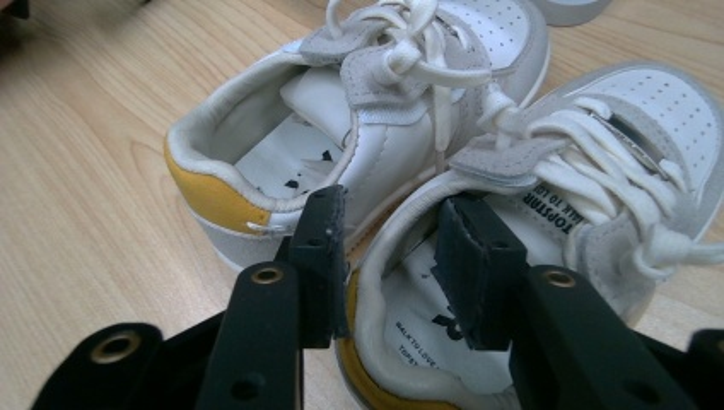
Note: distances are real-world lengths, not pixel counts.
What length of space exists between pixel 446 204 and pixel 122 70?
21.6 cm

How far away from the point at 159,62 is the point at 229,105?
0.429ft

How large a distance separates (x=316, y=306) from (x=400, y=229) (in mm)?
31

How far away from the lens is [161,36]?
222 millimetres

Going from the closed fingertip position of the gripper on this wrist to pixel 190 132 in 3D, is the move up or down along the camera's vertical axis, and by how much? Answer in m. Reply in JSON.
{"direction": "up", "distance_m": 0.027}

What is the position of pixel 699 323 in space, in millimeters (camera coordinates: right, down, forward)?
(119, 42, 130)

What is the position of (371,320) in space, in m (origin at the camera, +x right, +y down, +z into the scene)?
(0.002, 0.026, 0.084)

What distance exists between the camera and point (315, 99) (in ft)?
0.38

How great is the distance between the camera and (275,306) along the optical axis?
0.06 m

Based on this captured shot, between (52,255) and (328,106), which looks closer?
(328,106)

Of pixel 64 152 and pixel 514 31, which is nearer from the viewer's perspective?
pixel 514 31

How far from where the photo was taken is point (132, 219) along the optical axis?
17.5cm

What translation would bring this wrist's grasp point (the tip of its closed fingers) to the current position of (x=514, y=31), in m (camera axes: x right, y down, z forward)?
(0.049, -0.072, 0.028)

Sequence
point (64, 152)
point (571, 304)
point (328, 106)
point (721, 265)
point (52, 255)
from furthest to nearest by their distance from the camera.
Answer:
point (64, 152) → point (52, 255) → point (721, 265) → point (328, 106) → point (571, 304)

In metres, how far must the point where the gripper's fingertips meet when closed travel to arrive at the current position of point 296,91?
0.05

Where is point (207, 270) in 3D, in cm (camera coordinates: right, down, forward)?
(-6.7, 2.9, 16.0)

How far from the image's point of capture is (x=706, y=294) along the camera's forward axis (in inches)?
5.23

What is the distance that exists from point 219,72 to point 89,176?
0.281ft

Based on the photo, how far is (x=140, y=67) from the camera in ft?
0.70

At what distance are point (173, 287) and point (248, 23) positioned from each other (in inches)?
6.05

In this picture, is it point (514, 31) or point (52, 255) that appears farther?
point (52, 255)

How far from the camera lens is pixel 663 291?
0.442ft

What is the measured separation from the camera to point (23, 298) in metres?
0.17

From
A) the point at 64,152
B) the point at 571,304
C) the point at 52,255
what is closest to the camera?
the point at 571,304

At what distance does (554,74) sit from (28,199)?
269 millimetres

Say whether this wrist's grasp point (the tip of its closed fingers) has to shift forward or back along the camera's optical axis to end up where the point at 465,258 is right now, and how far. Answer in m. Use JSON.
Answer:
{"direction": "back", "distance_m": 0.032}

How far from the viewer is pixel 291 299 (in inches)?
2.48
